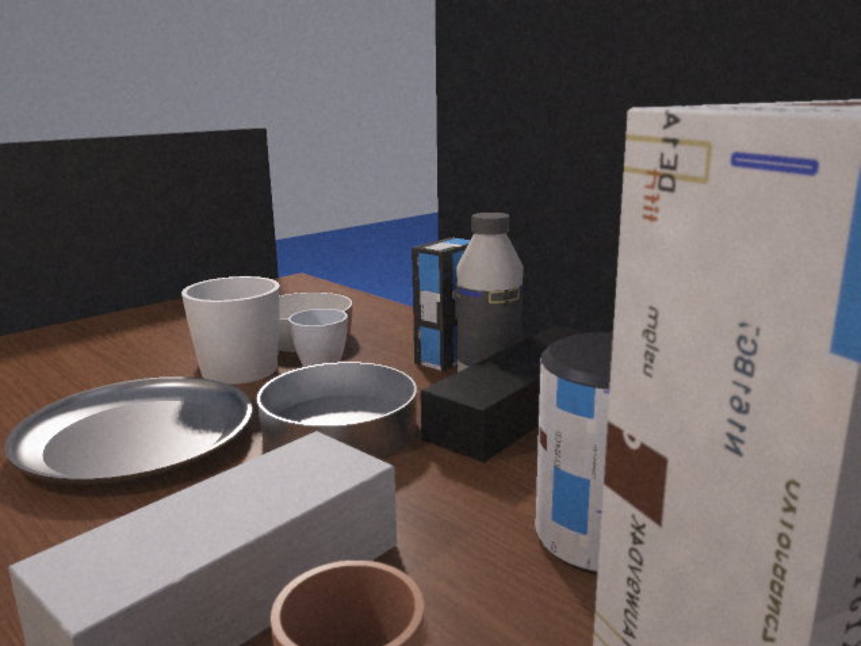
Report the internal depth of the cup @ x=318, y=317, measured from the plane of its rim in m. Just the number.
0.042
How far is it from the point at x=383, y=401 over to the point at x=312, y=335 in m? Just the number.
0.102
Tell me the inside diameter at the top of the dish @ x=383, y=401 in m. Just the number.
0.111
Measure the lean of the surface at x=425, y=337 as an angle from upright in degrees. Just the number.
0
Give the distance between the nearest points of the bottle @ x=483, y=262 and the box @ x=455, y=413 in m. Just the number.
0.008
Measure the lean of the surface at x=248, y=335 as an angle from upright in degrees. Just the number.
6
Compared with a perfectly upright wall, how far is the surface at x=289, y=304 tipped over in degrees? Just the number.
4
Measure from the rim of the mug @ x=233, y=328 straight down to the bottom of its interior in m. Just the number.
0.073
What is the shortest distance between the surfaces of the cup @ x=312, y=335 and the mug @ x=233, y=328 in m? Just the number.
0.008
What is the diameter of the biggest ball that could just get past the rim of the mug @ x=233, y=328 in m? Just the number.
0.075
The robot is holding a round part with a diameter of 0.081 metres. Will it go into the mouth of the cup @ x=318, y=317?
no
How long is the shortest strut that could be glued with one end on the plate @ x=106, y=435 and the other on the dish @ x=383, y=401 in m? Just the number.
0.007
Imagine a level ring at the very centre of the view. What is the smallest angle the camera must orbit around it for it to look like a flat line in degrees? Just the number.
18
